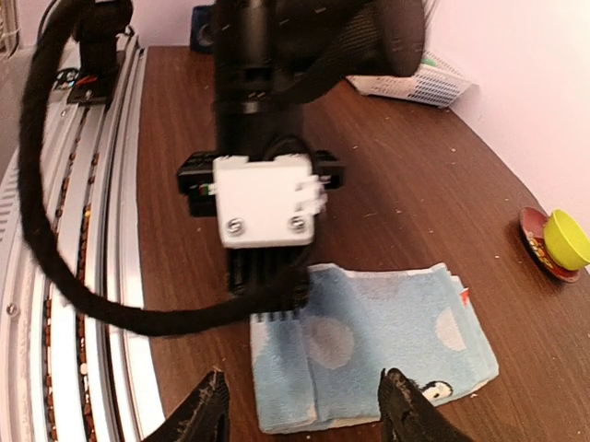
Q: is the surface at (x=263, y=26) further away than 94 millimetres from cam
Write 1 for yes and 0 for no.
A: 1
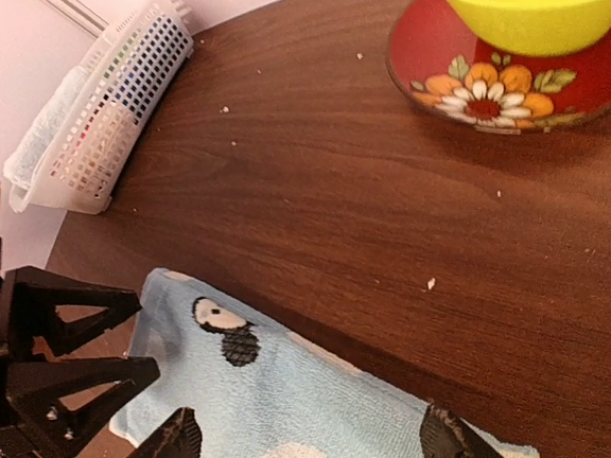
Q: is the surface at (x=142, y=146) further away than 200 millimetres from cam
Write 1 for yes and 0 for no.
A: 1
